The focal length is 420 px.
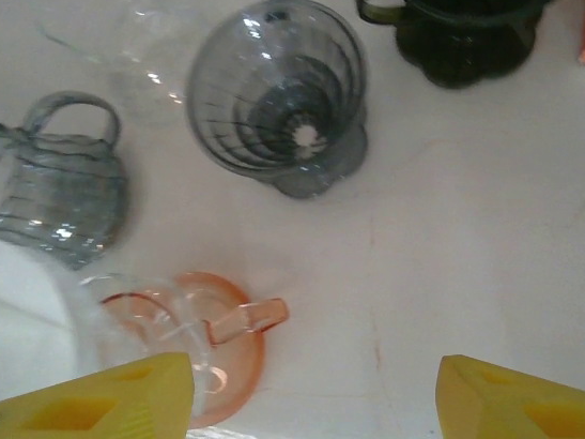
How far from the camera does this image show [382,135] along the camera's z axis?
29.7cm

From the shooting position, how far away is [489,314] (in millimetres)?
258

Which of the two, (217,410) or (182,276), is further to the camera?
(182,276)

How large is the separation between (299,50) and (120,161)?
18.3cm

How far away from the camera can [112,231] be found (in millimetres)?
319

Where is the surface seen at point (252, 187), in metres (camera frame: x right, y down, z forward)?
(-0.029, -0.024, 0.317)

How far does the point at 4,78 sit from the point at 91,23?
0.332ft

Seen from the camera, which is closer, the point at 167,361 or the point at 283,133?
the point at 167,361

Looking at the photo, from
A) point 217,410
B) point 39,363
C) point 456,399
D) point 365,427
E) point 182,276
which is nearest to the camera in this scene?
point 456,399

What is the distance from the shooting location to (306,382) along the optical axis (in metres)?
0.28

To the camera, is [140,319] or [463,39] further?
[463,39]

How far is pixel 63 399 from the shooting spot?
0.07m

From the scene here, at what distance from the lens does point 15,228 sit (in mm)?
266

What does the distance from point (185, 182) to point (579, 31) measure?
29.7cm

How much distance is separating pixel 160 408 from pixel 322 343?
0.711 ft

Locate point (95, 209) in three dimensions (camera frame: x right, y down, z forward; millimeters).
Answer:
(-139, -7, 303)

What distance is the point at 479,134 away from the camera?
27.8cm

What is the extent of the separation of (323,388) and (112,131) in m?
0.24

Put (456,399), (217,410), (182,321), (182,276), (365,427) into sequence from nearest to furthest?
(456,399) < (182,321) < (365,427) < (217,410) < (182,276)

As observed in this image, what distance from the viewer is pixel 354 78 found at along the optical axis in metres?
0.23

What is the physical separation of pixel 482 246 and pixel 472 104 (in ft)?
0.32

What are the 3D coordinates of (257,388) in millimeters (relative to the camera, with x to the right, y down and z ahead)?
(-24, 117, 290)

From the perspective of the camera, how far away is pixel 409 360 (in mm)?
266
